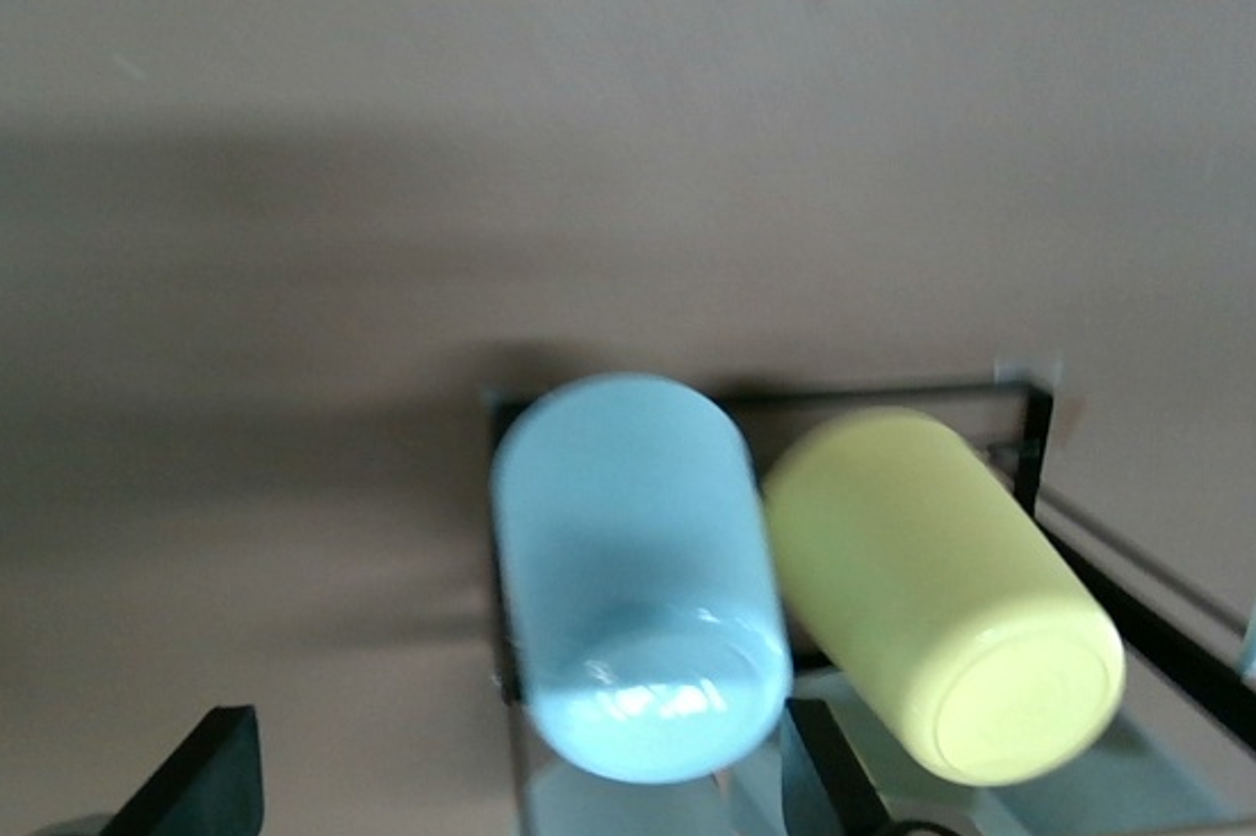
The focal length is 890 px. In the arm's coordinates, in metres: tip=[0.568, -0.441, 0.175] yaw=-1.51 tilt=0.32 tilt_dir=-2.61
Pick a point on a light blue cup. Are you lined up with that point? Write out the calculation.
Light blue cup: pixel (630, 570)
Going straight down, the gripper lands at: (496, 500)
Error right in the picture ~ 0.027 m
Error up in the picture ~ 0.005 m (as if seen from straight overhead; perspective puts the point's pixel below the landing spot)
Picture right, in the arm's axes = (cos(yaw), sin(yaw)) = (cos(-1.51), sin(-1.51)) = (0.061, -0.998)
Picture up, in the arm's axes = (-sin(yaw), cos(yaw)) = (0.998, 0.061)
Move = error right * picture right + error up * picture up = 0.027 * (0.061, -0.998) + 0.005 * (0.998, 0.061) = (0.007, -0.027) m
New position = tip + move = (0.568, -0.441) + (0.007, -0.027) = (0.575, -0.468) m
Length of the move = sqrt(0.007**2 + (-0.027)**2) = 0.028 m
Lined up (within 0.02 m)? 0.028 >= 0.02, so no
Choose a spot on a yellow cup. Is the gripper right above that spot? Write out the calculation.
Yellow cup: pixel (938, 595)
Going straight down, the gripper lands at: (496, 500)
Error right in the picture ~ 0.103 m
Error up in the picture ~ -0.009 m
Picture right, in the arm's axes = (cos(yaw), sin(yaw)) = (cos(-1.51), sin(-1.51)) = (0.061, -0.998)
Picture up, in the arm's axes = (-sin(yaw), cos(yaw)) = (0.998, 0.061)
Move = error right * picture right + error up * picture up = 0.103 * (0.061, -0.998) + (-0.009) * (0.998, 0.061) = (-0.003, -0.103) m
New position = tip + move = (0.568, -0.441) + (-0.003, -0.103) = (0.565, -0.544) m
Length of the move = sqrt((-0.003)**2 + (-0.103)**2) = 0.103 m
Lined up (within 0.02 m)? 0.103 >= 0.02, so no
